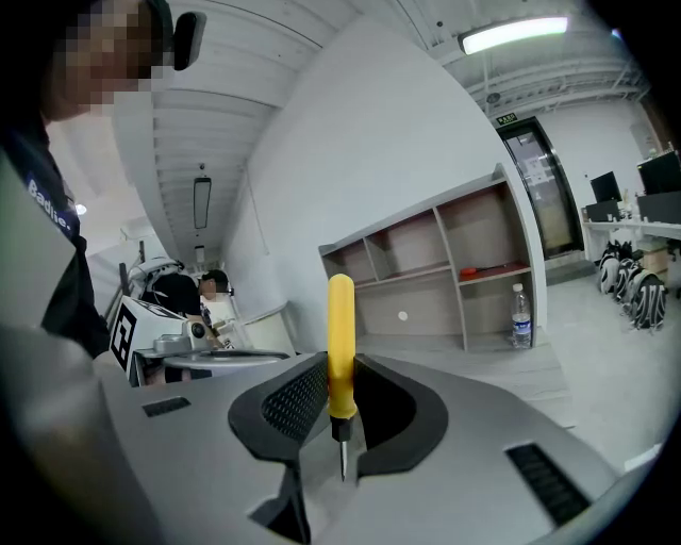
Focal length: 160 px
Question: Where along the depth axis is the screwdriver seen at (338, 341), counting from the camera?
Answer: About 10.2 cm.

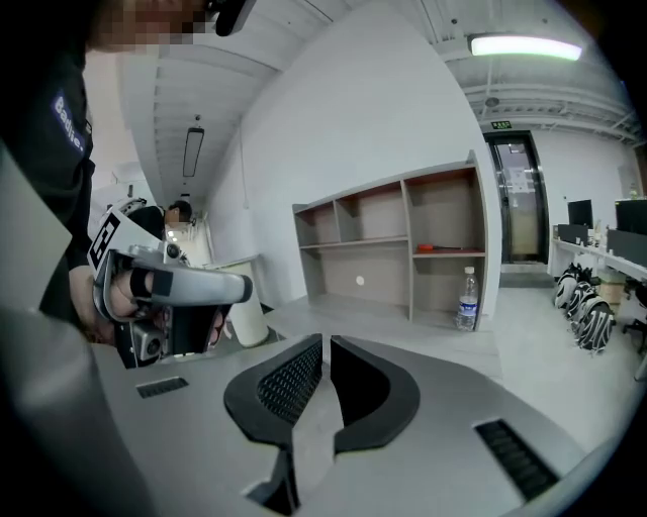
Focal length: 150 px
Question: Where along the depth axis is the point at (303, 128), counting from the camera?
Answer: About 84.5 cm.

